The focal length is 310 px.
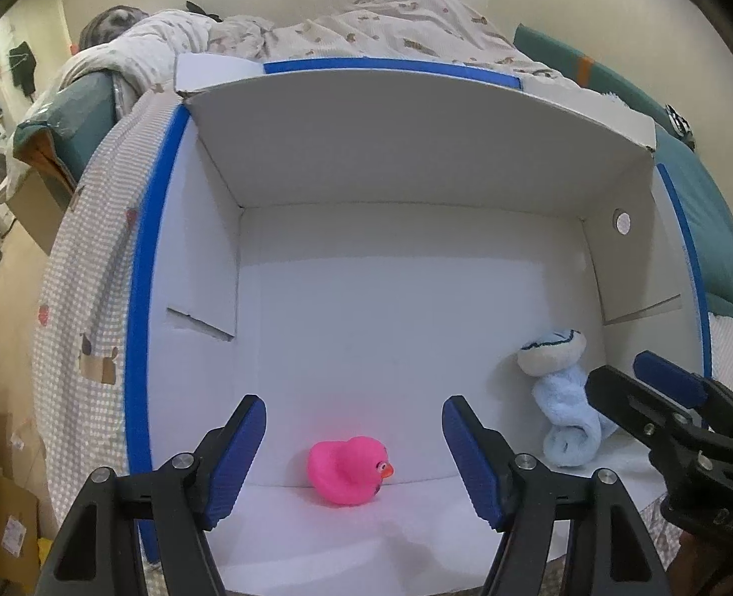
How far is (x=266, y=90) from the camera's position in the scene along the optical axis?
12.7cm

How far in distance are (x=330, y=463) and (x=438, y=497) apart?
0.072 metres

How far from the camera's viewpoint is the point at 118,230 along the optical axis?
24.1 centimetres

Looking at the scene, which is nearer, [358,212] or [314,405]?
[314,405]

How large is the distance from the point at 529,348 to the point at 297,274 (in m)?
0.175

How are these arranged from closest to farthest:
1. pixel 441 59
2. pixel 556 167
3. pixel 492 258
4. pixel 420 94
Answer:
pixel 420 94 → pixel 556 167 → pixel 492 258 → pixel 441 59

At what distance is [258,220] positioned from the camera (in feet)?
0.757

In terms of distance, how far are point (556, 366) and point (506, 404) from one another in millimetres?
50

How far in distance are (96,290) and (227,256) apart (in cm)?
16.5

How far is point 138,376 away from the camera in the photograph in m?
0.090

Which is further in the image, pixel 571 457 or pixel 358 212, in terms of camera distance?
pixel 358 212

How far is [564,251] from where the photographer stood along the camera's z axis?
24.2 cm

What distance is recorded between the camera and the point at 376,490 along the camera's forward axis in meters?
0.157

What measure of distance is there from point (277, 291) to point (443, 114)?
16.3 centimetres

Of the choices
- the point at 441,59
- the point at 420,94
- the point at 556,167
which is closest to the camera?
the point at 420,94

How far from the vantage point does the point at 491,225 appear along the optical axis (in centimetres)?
24.2

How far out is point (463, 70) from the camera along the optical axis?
0.306 metres

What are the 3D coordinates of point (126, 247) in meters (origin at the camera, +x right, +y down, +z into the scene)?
(-0.251, -0.058, 0.250)

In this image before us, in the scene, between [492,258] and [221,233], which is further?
[492,258]

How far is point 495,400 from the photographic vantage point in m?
0.205

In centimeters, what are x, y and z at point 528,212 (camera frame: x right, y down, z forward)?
(14.9, -8.0, 24.9)

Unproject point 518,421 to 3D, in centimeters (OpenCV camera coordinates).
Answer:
(11.6, 9.2, 20.1)

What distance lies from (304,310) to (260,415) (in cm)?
11.7
